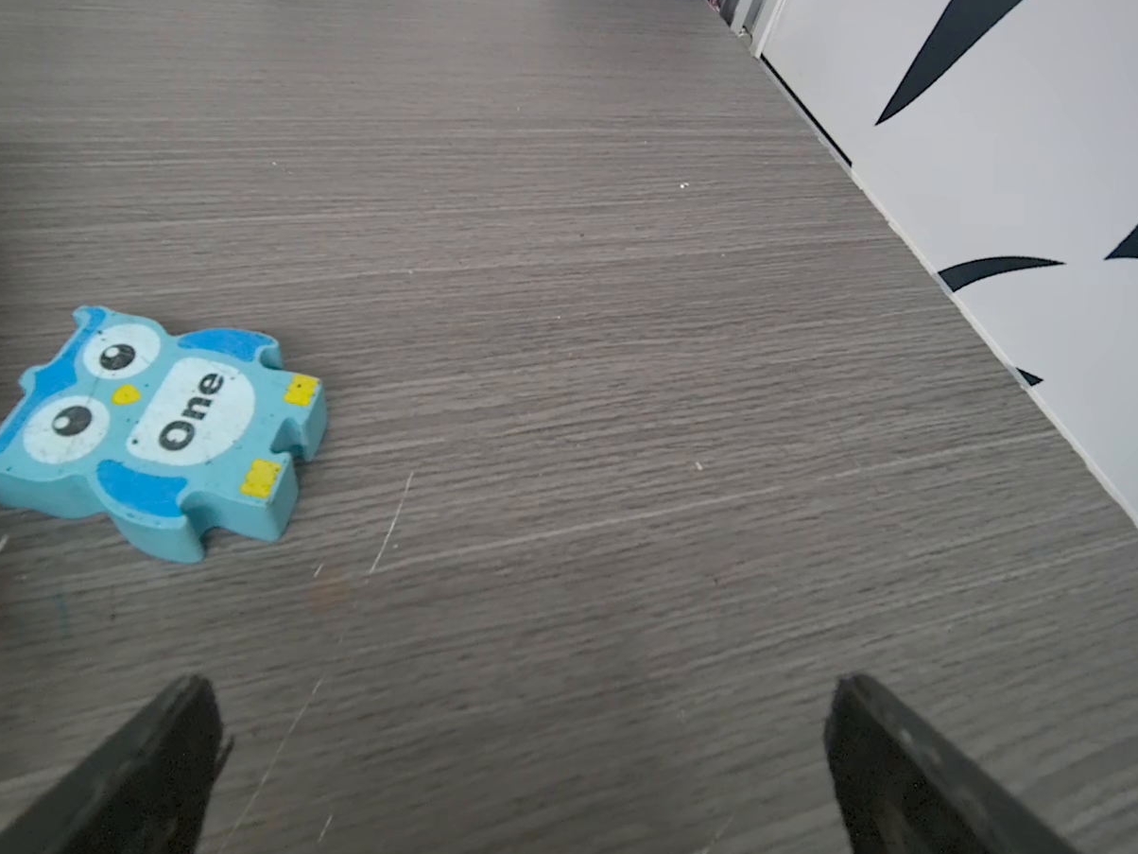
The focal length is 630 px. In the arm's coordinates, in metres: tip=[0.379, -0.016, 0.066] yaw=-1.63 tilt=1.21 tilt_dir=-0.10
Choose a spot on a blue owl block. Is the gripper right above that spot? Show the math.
Blue owl block: at (154, 428)
Going straight down, the gripper lands at: (489, 785)
Gap right in the picture ≈ -0.085 m
Gap up in the picture ≈ 0.063 m
Picture right, in the arm's axes = (cos(yaw), sin(yaw)) = (cos(-1.63), sin(-1.63)) = (-0.059, -0.998)
Picture up, in the arm's axes = (-sin(yaw), cos(yaw)) = (0.998, -0.059)
Move = gap right · picture right + gap up · picture up = -0.085 · (-0.059, -0.998) + 0.063 · (0.998, -0.059) = (0.068, 0.081) m
Target = tip + move = (0.379, -0.016) + (0.068, 0.081) = (0.447, 0.065) m
Length of the move = √(0.068² + 0.081²) = 0.106 m
Lined up (within 0.02 m)? 0.106 ≥ 0.02, so no
